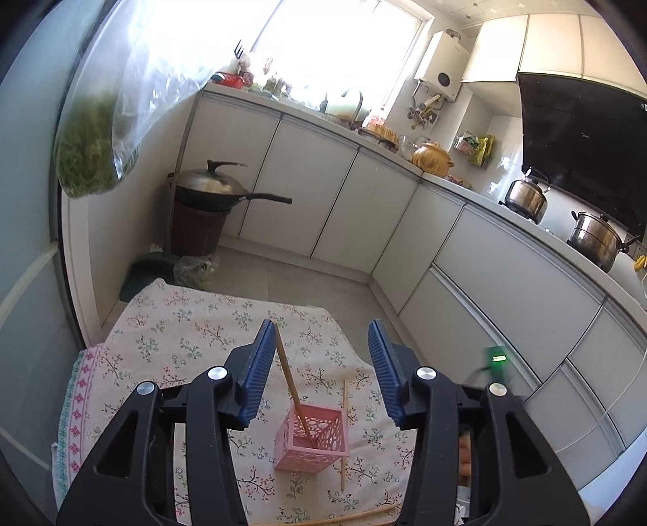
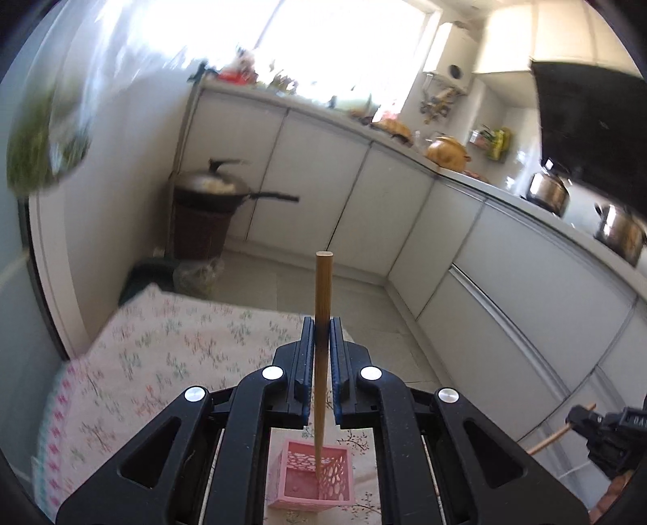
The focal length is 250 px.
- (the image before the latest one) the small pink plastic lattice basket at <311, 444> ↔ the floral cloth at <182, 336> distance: 0.29 m
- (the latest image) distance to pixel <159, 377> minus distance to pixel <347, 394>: 0.21 m
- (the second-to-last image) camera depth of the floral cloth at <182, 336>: 0.39 m
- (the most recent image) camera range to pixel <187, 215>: 0.79 m
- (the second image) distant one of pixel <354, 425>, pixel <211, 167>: pixel <211, 167>
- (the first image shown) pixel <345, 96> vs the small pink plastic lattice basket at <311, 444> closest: the small pink plastic lattice basket at <311, 444>
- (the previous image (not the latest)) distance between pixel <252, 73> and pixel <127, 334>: 1.66 m
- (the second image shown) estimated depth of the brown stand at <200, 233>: 0.84 m
